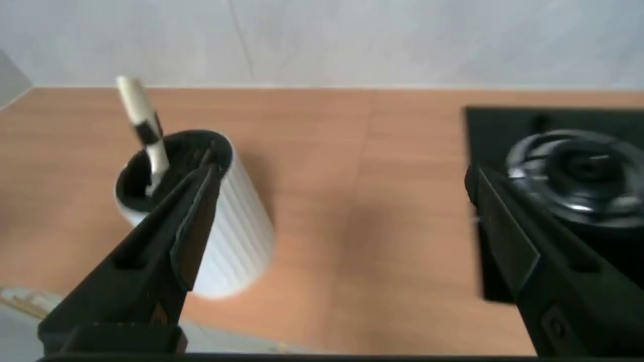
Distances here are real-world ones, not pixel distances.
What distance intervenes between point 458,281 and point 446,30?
50.3 cm

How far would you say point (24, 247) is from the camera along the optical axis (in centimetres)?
63.1

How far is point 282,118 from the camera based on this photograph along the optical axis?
31.36 inches

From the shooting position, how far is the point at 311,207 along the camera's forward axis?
614 mm

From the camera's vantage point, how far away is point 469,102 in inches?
28.60

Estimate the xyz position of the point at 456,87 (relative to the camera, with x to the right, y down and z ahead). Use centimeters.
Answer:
(32.1, -21.7, 76.7)

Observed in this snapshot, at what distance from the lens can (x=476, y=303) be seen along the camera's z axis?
46.2cm

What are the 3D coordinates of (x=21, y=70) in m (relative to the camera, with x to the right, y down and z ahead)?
(-0.937, -0.343, 1.016)

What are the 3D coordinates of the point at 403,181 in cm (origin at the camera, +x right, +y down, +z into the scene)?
(16.0, 0.3, 63.5)

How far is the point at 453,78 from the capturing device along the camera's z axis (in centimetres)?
75.2

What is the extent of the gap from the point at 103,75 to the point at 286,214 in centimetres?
79.6

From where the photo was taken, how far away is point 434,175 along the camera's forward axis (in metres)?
0.63

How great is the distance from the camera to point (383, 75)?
782mm

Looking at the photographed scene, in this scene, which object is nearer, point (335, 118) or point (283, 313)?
point (283, 313)

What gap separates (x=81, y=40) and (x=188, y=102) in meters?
0.34

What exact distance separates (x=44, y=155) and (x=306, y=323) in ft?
2.77

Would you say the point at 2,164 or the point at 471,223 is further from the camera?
the point at 2,164

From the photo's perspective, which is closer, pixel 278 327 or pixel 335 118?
pixel 278 327

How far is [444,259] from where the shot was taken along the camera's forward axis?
0.51 metres

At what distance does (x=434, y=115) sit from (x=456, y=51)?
144 millimetres

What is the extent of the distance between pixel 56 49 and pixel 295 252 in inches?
38.00
